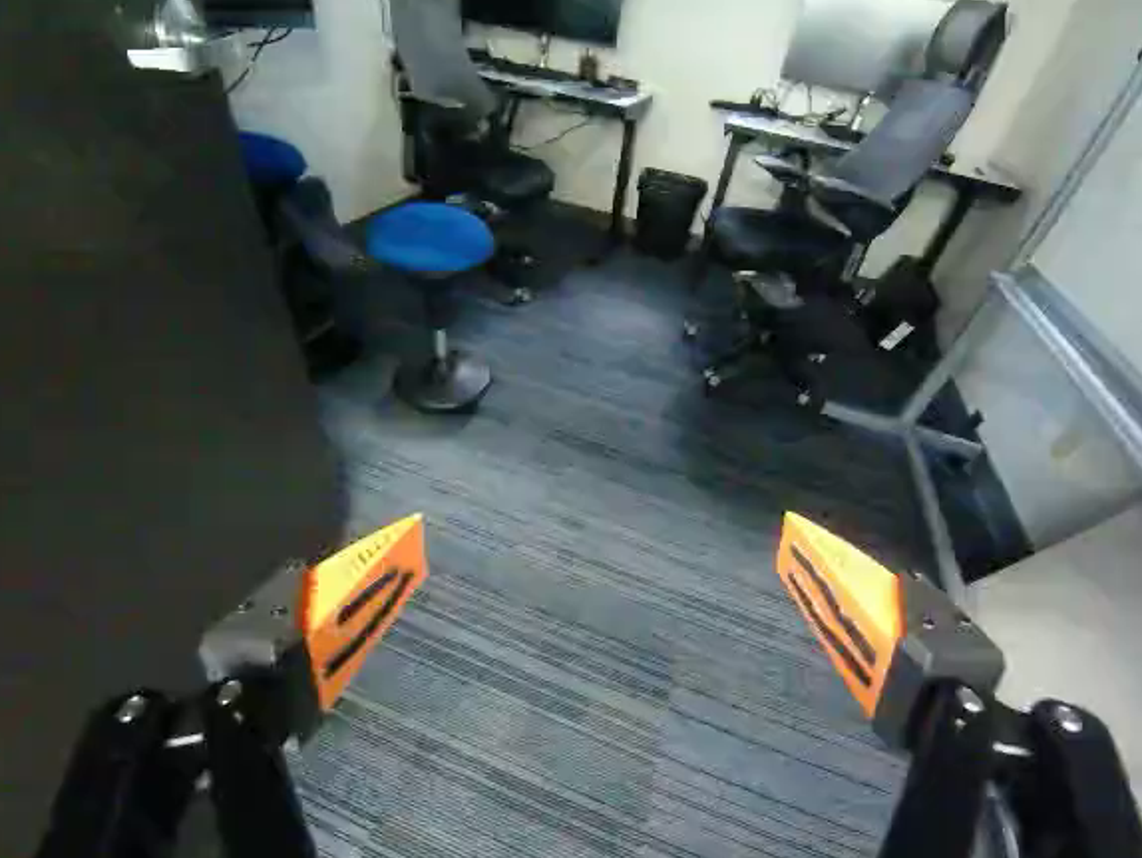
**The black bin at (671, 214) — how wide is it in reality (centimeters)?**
31.3 centimeters

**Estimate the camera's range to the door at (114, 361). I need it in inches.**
19.1 inches

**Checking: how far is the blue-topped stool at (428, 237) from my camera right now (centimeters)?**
123.9 centimeters

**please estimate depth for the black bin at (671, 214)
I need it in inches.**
100.3 inches

